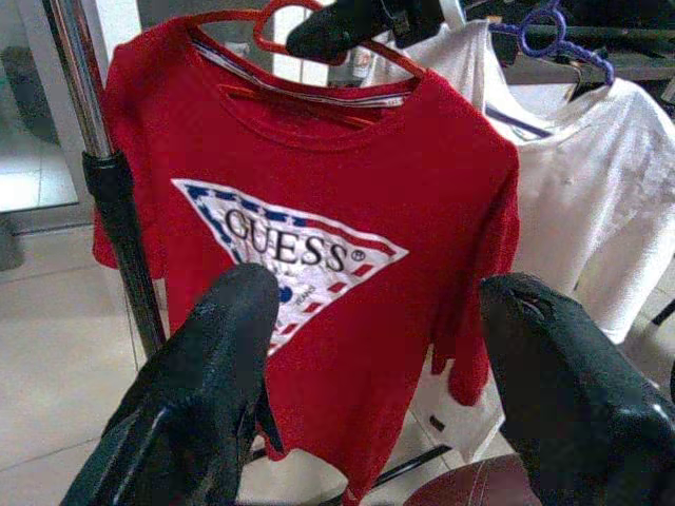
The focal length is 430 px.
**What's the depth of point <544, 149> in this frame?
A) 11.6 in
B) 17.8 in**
B

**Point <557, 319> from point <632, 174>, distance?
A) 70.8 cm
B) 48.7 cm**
B

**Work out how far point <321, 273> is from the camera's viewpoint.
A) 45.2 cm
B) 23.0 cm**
A

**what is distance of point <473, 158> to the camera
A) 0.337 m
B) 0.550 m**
A

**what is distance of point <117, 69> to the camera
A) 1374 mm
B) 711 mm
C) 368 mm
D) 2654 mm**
C

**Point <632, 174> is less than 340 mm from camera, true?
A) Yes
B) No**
B

